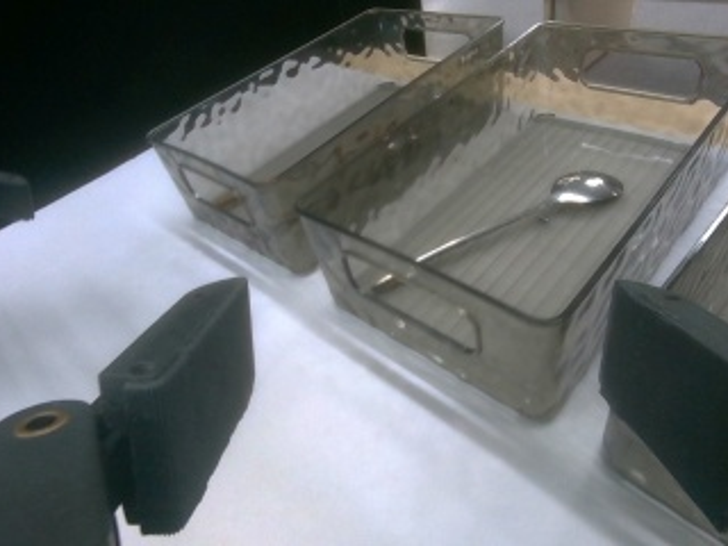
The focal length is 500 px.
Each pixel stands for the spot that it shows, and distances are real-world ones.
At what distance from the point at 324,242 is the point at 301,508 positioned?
0.424 ft

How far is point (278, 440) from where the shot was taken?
0.255 m

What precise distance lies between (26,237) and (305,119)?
0.909ft

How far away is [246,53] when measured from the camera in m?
0.643

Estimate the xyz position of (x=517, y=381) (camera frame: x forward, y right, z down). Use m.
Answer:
(0.215, 0.068, 0.047)

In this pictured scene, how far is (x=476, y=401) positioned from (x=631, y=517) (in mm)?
80

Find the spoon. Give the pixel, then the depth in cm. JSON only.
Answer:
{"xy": [588, 189], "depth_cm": 32.9}

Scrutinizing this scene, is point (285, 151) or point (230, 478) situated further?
point (285, 151)

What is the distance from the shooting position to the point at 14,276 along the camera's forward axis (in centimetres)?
41.5

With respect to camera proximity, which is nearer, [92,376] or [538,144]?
[92,376]

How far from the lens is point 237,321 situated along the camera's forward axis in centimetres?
8.7

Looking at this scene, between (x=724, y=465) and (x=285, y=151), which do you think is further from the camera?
(x=285, y=151)

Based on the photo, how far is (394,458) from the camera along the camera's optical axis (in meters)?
0.234

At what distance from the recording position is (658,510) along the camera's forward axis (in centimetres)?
19.2

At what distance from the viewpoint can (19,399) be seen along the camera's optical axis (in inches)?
12.40

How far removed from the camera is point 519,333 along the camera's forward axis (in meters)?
0.189

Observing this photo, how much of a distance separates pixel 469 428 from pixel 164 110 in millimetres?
527

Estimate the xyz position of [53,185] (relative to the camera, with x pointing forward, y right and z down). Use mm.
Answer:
(534, -329, -93)
